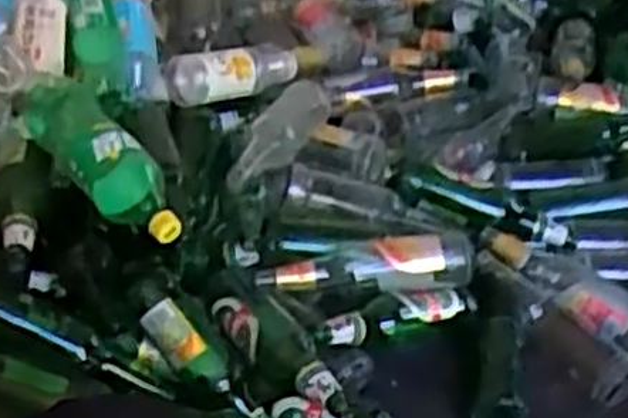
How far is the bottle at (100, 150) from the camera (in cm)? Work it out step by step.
Edges: (33, 86), (178, 237)
Real size ≈ 23.3 cm
Apparent size = √((178 − 33)² + (237 − 86)²) = 209 px
Focal length ≈ 1010 px
Depth = focal length × real size ÷ apparent size = 1010 × 23.3 ÷ 209 = 112.6 cm
